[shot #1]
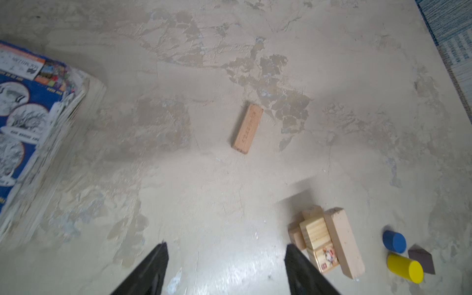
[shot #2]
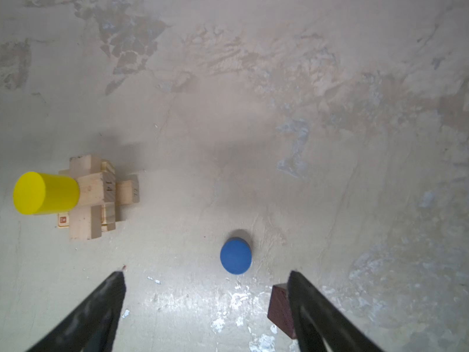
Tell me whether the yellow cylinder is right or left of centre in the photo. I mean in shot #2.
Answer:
left
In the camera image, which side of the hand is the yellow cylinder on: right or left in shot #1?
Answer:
right
